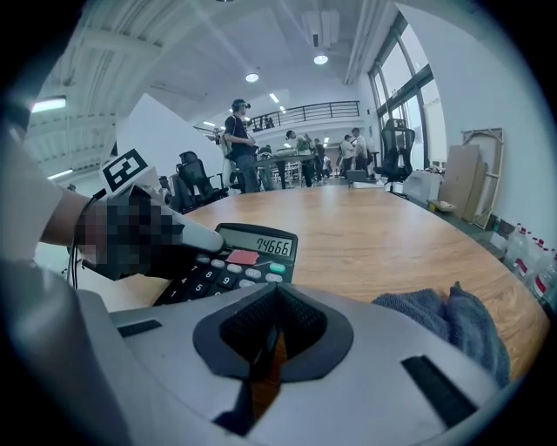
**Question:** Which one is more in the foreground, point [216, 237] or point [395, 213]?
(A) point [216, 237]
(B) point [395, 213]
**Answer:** A

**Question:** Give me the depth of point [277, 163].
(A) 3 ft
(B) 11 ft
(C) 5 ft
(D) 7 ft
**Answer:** C

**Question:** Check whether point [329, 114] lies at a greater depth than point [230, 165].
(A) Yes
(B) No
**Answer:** A

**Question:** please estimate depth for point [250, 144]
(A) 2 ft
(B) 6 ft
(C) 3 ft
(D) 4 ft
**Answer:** B

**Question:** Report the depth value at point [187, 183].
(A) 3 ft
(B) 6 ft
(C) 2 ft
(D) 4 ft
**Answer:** B

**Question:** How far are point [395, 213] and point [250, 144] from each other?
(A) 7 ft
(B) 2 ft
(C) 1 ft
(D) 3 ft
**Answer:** A

